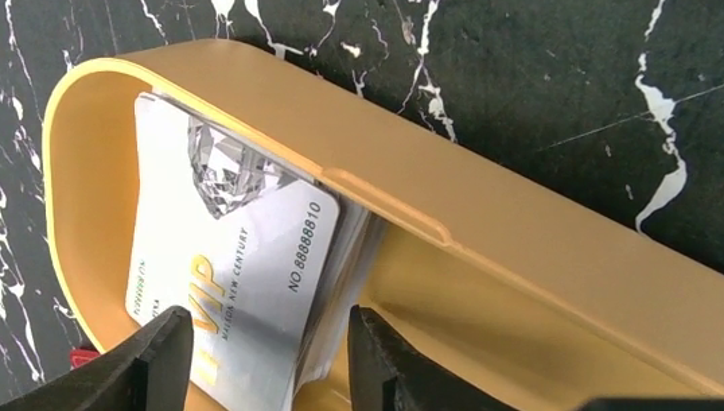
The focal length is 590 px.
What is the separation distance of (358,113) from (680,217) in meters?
0.07

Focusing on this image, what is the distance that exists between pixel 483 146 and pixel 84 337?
22.6cm

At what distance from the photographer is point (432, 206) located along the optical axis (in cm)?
10.2

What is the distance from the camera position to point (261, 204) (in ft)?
0.42

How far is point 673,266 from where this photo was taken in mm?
109

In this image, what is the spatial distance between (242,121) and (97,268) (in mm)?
94

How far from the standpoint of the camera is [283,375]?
0.15 m

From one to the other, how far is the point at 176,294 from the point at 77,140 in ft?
0.16

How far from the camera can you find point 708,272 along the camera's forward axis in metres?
0.11

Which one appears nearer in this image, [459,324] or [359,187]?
[359,187]

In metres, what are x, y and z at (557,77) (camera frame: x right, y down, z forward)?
(0.038, -0.025, 0.122)

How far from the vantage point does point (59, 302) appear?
0.27m

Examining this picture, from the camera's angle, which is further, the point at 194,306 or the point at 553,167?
the point at 194,306

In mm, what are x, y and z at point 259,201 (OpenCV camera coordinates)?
(-23, -1, 129)

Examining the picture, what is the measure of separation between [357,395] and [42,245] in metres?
0.21

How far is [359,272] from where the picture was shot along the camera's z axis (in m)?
0.15

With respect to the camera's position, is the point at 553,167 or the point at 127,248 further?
the point at 127,248

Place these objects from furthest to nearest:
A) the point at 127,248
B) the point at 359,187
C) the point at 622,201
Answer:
the point at 127,248, the point at 622,201, the point at 359,187

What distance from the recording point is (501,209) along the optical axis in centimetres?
10.8

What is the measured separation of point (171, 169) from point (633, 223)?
10.3 centimetres

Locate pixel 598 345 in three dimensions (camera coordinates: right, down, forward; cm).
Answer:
(5.2, 3.1, 13.4)

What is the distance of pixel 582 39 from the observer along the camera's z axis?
4.64 inches

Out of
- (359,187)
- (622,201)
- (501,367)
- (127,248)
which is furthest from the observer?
(127,248)
